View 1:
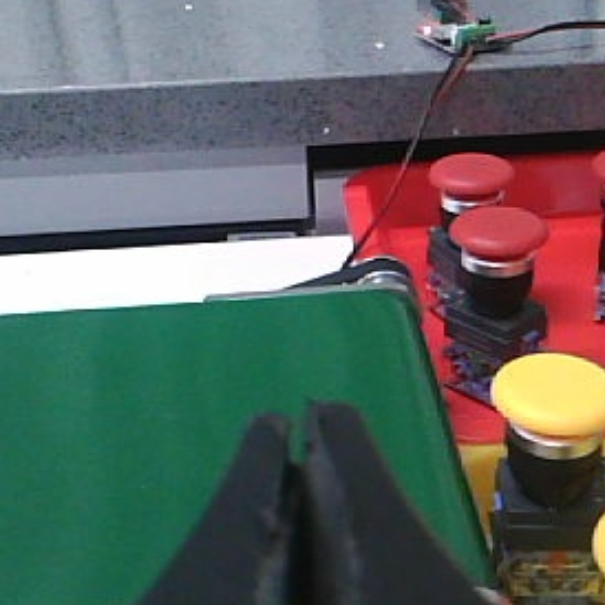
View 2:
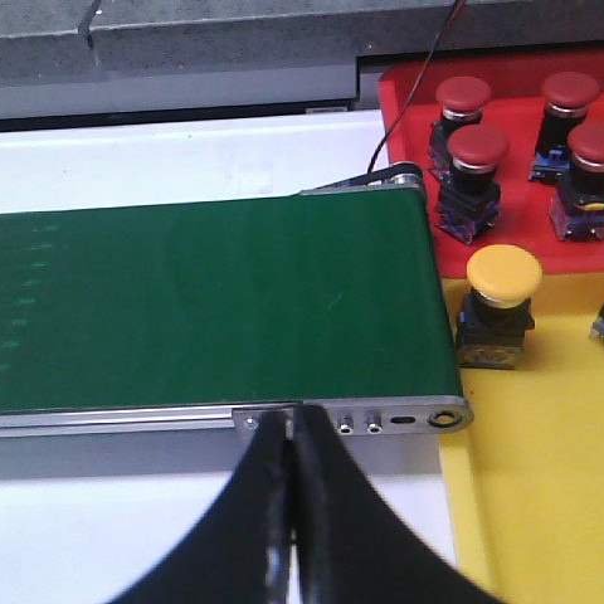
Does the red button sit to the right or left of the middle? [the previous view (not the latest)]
right
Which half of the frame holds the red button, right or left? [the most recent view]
right
